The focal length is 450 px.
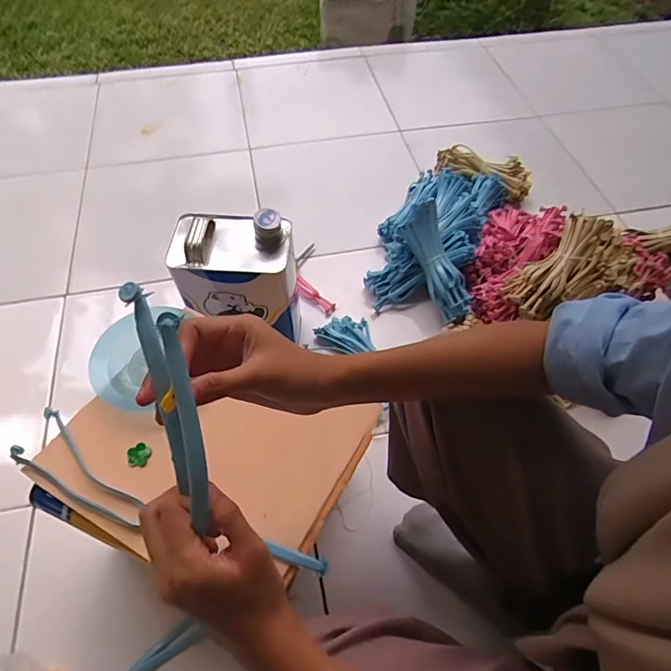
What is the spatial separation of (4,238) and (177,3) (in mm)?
1559

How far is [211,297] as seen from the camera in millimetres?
649

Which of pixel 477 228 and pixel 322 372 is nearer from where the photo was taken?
pixel 322 372

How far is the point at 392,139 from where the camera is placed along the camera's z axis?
3.536ft

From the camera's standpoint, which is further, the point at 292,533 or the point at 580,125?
the point at 580,125

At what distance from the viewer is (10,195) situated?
3.340 feet

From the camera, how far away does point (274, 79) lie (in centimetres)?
130.3

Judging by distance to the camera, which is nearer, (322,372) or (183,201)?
(322,372)

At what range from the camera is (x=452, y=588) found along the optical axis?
0.58 m

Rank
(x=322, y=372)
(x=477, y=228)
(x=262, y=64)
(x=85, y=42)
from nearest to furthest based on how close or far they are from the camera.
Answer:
(x=322, y=372) → (x=477, y=228) → (x=262, y=64) → (x=85, y=42)

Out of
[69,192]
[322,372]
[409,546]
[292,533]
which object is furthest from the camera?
[69,192]

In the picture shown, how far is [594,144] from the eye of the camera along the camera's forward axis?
1.17 m

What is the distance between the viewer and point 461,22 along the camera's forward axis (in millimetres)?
1865

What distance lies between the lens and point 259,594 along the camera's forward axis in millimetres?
272

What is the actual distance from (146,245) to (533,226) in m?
0.97

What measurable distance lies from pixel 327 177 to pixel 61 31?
1.54 metres

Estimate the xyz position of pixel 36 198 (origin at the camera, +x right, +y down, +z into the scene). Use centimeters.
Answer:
(-70.4, -32.2, 104.8)

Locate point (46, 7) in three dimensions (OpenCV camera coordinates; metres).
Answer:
(-1.195, -1.356, 1.845)

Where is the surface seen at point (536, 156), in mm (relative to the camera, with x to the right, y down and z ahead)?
(543, -484, 1202)

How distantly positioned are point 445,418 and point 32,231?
108.9 centimetres

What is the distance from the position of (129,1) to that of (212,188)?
1479mm

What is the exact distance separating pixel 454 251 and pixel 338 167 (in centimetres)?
40.2

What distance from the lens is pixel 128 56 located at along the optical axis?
68.46 inches
